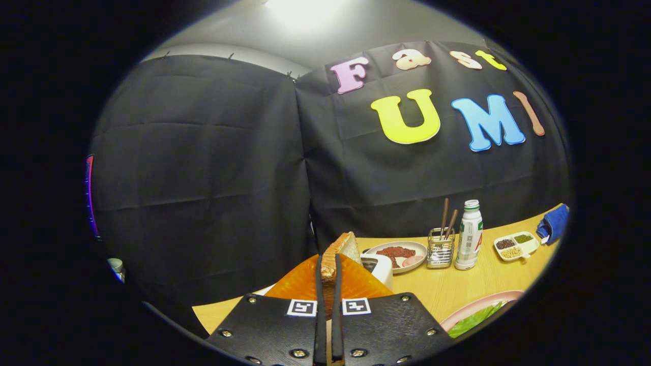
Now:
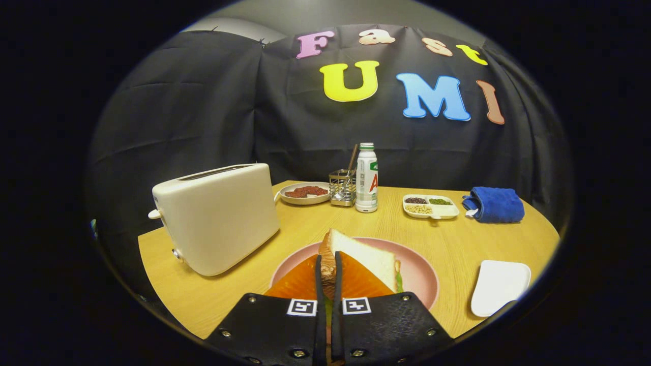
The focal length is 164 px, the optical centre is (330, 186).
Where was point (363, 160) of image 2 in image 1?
[471, 222]
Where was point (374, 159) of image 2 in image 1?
[480, 219]
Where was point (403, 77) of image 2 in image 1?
[458, 104]
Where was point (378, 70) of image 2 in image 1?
[433, 100]
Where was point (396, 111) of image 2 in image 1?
[463, 146]
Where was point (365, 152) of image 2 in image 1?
[471, 213]
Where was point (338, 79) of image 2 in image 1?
[396, 116]
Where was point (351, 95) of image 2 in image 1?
[415, 135]
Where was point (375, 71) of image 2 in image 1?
[431, 102]
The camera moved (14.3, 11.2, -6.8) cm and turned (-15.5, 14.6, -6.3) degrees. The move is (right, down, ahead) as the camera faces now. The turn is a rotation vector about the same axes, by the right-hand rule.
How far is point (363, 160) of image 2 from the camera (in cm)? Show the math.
Same point in image 1: (471, 222)
Lens distortion: too large to triangulate
Depth by eye ~ 39.4 cm
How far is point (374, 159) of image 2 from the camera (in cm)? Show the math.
Same point in image 1: (480, 219)
Lens distortion: too large to triangulate
Depth by eye ~ 39.1 cm
